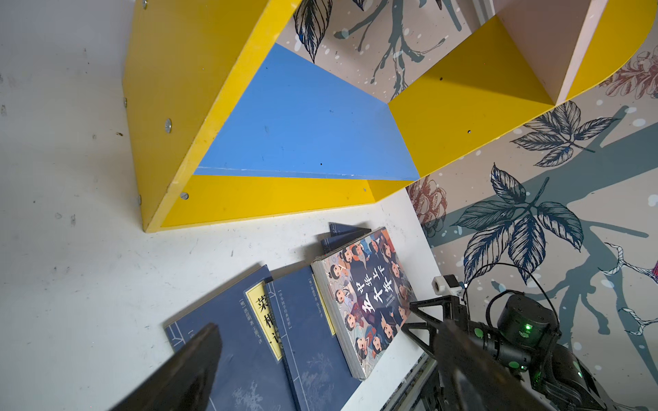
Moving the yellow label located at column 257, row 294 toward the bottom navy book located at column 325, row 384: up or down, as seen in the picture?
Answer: down
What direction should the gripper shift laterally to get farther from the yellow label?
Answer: right
